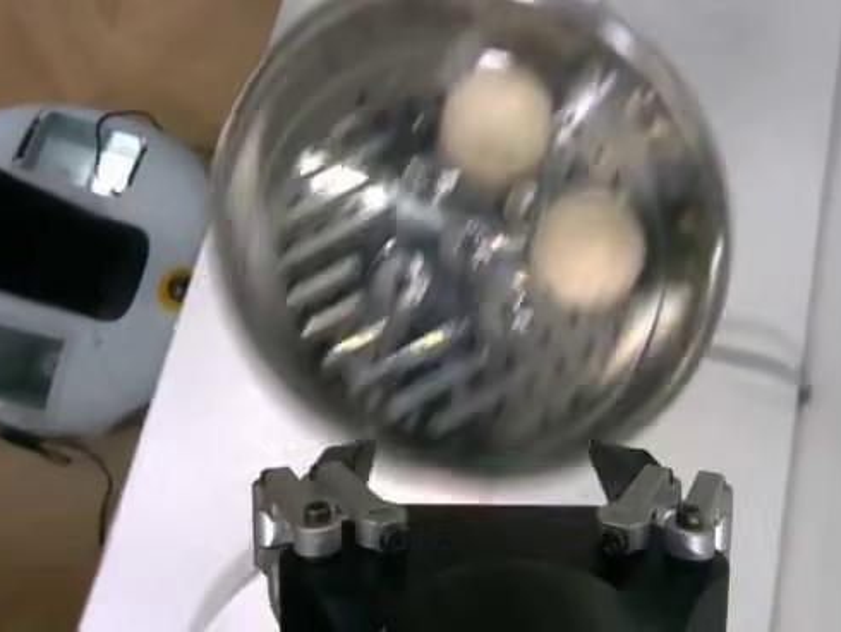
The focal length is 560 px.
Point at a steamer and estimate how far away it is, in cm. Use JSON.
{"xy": [349, 327], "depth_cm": 36.0}
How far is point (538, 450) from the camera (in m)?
0.32
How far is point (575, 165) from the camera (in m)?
0.40
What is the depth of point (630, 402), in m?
0.32
